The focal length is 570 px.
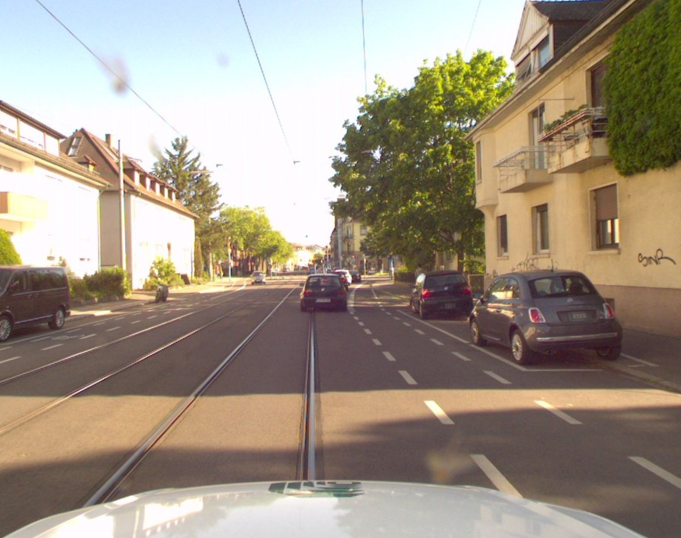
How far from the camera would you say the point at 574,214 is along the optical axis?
15765 millimetres

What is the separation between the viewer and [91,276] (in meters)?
30.0

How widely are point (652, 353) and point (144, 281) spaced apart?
130 feet

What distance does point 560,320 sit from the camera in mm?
8639

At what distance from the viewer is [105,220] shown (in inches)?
1610

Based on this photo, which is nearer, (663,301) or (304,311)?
(663,301)

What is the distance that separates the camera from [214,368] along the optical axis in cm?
902

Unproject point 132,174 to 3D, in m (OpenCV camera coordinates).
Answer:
(-17.03, -7.58, 44.84)

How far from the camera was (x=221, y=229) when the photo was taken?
67.2 m

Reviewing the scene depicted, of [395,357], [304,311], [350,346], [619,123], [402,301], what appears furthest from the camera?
[402,301]

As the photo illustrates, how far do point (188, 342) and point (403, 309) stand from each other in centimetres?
1079

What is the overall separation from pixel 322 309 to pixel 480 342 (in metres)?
10.4

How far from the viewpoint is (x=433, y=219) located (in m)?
25.7

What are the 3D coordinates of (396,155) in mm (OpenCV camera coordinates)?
(2562, -5375, 27226)

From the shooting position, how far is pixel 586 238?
1516 centimetres

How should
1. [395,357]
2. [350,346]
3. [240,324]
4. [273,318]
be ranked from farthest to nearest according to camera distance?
[273,318]
[240,324]
[350,346]
[395,357]

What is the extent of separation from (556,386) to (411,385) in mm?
1876

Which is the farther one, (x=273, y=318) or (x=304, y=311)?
(x=304, y=311)

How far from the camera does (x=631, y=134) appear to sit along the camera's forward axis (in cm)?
1180

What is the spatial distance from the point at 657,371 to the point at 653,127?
17.0 feet

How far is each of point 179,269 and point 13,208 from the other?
2733 cm

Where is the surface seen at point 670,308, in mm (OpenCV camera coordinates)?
(6538, 770, 11793)

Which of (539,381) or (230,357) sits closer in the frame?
(539,381)
